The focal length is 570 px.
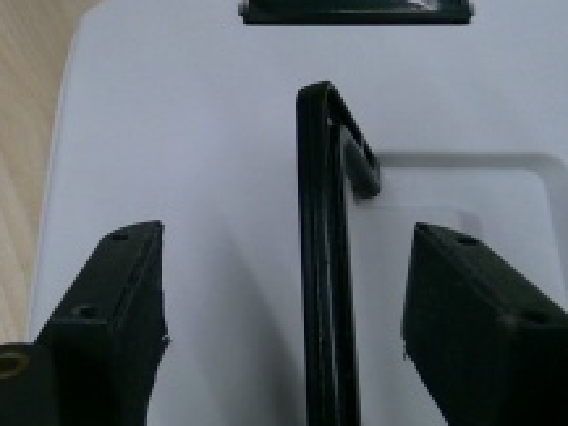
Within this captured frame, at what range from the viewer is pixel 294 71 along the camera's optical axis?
0.552 ft

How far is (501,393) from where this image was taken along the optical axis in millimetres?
75

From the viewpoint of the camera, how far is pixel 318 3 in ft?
0.567

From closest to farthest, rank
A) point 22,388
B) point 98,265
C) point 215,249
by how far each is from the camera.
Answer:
point 22,388
point 98,265
point 215,249

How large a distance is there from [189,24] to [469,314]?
12.7cm

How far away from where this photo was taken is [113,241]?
0.092m

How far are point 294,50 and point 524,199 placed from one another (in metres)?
0.078

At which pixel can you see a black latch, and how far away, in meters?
(357,1), 0.173 meters

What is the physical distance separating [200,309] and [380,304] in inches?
1.80

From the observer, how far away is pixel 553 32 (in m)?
0.179

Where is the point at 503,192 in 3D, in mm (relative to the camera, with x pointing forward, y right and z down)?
(165, 61, -6)

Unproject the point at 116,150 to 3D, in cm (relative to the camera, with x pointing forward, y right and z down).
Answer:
(15.6, -4.7, -1.8)

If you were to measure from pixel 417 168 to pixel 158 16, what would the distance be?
0.090 m

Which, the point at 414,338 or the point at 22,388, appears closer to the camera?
the point at 22,388

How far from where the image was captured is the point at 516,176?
0.547 feet

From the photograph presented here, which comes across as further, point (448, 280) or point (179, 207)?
point (179, 207)

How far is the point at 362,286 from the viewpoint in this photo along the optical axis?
0.488ft

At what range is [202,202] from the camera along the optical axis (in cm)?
15.3
